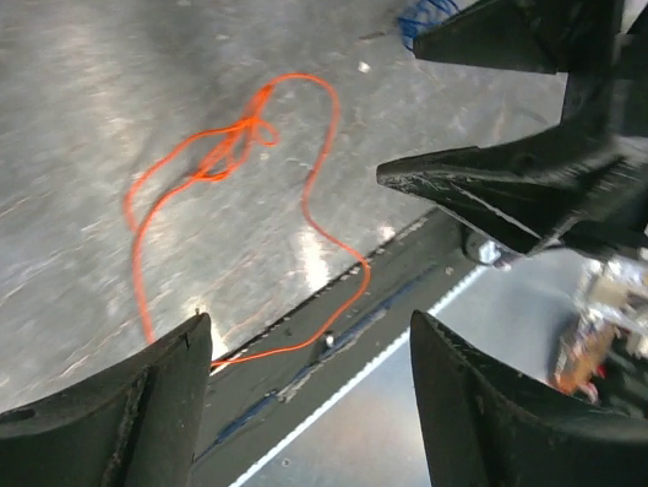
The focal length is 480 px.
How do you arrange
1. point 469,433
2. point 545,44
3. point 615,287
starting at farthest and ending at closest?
point 615,287, point 545,44, point 469,433

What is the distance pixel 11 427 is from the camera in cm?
6.3

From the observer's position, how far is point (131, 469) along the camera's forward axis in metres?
0.082

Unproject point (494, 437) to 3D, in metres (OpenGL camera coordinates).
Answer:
(0.028, -0.032, -0.079)

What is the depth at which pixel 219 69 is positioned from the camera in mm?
265

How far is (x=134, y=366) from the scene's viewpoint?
0.099m

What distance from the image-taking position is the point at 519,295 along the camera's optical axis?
667 mm

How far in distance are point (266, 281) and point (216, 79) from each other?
0.141 meters

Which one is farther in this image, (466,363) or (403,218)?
(403,218)

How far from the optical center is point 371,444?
52.4 centimetres

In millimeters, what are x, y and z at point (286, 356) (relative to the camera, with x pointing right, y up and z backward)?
(-30, -90, -379)

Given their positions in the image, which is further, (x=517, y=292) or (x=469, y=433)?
(x=517, y=292)

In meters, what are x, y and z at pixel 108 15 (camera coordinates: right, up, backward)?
(-0.099, 0.104, -0.220)

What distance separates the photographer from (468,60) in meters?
0.252

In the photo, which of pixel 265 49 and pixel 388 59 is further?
pixel 388 59

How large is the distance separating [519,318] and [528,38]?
544mm

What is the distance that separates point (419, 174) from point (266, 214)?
0.135 metres

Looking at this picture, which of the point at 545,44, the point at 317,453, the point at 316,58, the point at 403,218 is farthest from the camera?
the point at 317,453

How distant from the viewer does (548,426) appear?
64 mm

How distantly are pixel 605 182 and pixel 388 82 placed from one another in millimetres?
230

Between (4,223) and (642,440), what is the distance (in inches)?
9.82

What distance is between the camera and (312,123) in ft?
1.056

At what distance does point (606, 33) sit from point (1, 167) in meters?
0.263
